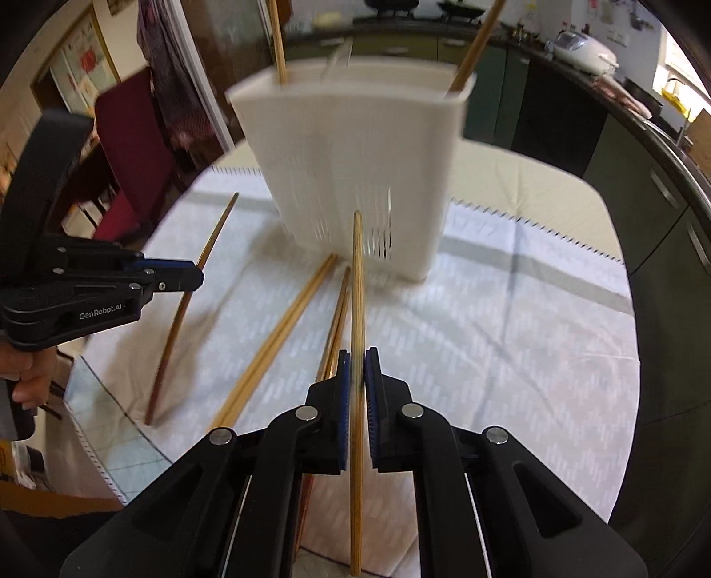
What distance separates the spot at <432, 425> from the camera in cm? Reply in plain English. The camera is separated from the spot at <432, 425> by 7.4 cm.
Kindly provide the distance between the cloth near <489, 337> and the white holder near <355, 169>. (in cm) Reply in plain English. In the real scene, the cloth near <489, 337> and the white holder near <355, 169> are separated by 15.5 cm, point to point.
The spot at <333, 399>: more than 4.2 cm from the lens or not? yes
Of the spot at <502, 147> and the spot at <292, 401>, which is a longer way from the camera? Reply in plain English. Of the spot at <502, 147> and the spot at <292, 401>, the camera is farther from the spot at <502, 147>.
depth check: the cloth near <489, 337> vs the white holder near <355, 169>, which is farther
Reply in plain English. Of the cloth near <489, 337> and the white holder near <355, 169>, the more remote from the camera is the cloth.
Camera-to-spot at <358, 154> range in cm? Reply in plain English. The range from the camera to the spot at <358, 154> is 13.3 cm.
